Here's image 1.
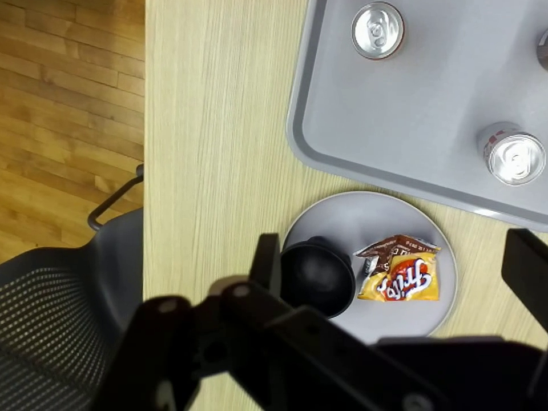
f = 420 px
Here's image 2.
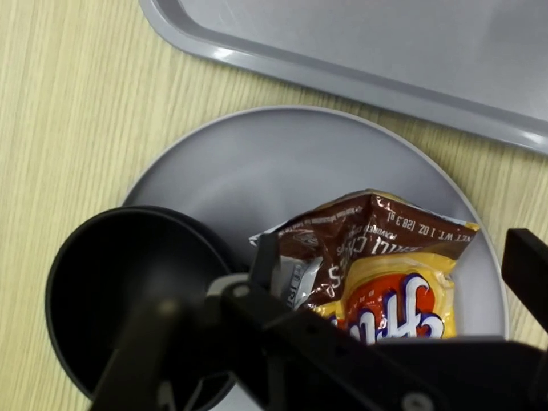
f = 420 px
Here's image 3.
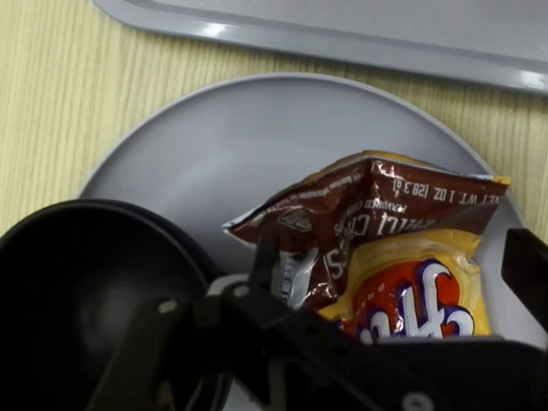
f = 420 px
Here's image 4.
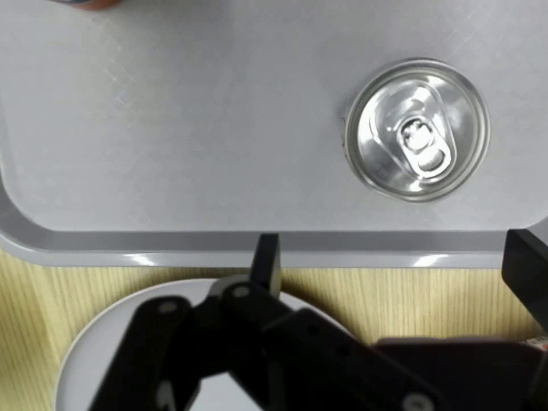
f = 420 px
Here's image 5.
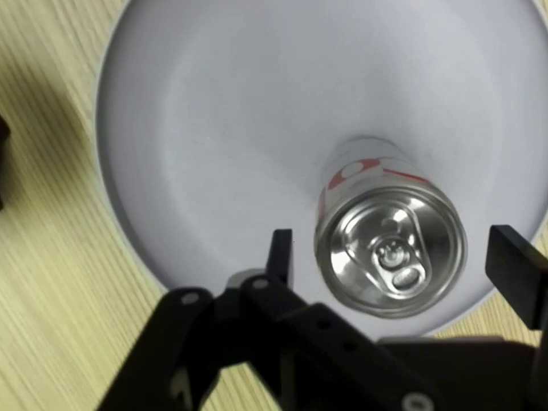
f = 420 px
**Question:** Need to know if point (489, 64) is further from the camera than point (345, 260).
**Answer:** yes

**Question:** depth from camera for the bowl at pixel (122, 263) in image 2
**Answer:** 10.7 inches

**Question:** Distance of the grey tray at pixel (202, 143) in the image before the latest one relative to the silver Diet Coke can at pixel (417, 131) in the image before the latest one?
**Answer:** 6.2 inches

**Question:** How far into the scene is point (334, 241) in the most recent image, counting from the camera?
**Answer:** 5.9 inches

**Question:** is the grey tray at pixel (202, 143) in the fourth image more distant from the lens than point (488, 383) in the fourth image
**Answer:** yes

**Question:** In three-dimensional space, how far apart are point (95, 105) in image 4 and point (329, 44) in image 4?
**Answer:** 6.1 inches

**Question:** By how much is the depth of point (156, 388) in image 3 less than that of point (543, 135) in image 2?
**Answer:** 5.2 inches

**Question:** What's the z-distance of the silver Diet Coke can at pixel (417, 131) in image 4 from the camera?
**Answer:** 6.0 inches

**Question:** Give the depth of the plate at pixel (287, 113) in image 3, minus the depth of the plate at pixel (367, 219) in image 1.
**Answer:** -14.7 inches

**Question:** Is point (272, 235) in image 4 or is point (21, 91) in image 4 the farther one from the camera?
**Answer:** point (21, 91) in image 4

